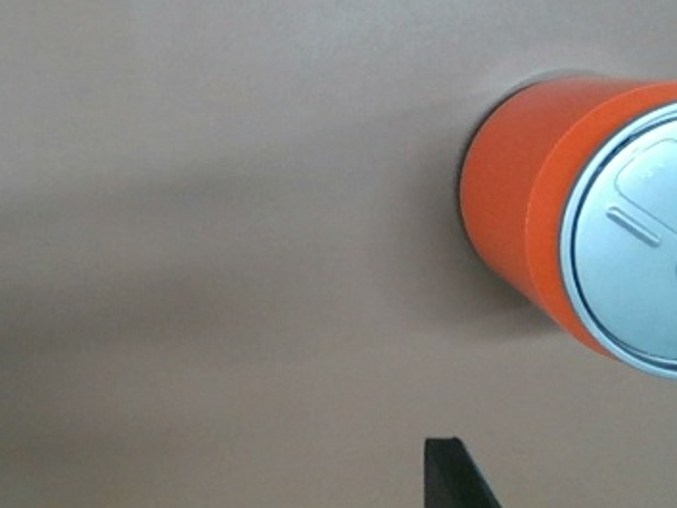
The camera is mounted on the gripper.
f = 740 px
Euclidean distance point 603,449 to the orange can @ 656,227: 32.1 cm.
3D distance between point 294,133 and point 334,380: 22.0 cm.
further back: point 603,449 or the orange can @ 656,227: Point 603,449.
point 543,215 observed depth: 45.8 cm.
